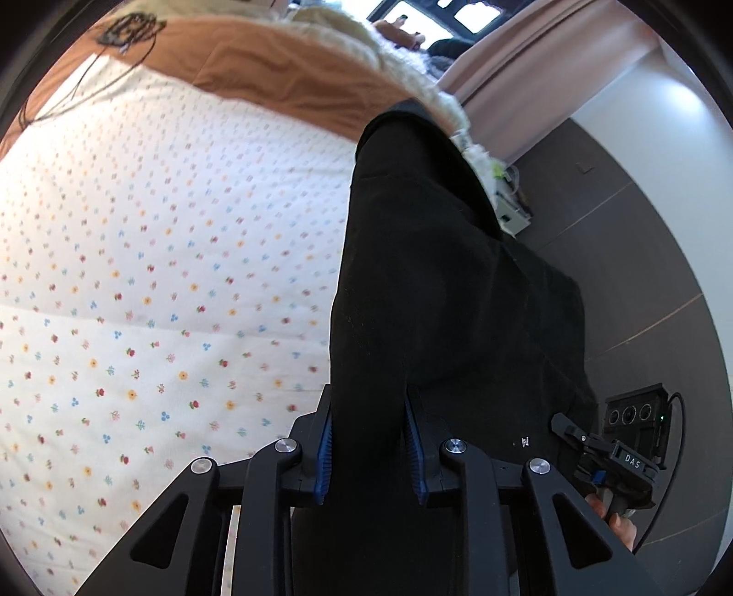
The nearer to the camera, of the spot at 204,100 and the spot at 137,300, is the spot at 137,300.
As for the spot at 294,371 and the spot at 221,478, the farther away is the spot at 294,371.
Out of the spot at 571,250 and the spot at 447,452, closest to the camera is the spot at 447,452.
